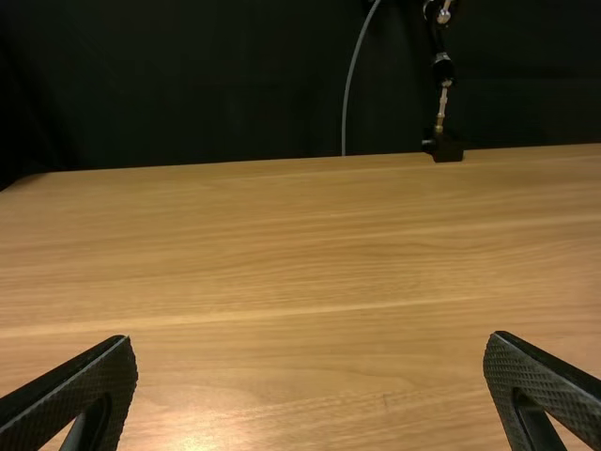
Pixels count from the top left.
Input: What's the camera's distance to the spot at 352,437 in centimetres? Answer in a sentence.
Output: The spot at 352,437 sits about 21.8 cm away.
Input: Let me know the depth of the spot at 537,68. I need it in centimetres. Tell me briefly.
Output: Maybe 66.2 cm.
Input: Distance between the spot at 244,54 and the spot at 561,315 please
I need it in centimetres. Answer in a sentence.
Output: It's about 56.6 cm.
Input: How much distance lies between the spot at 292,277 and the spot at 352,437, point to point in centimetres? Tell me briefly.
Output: About 15.5 cm, straight-line.
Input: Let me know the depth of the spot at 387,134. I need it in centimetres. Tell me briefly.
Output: Around 69.3 cm.
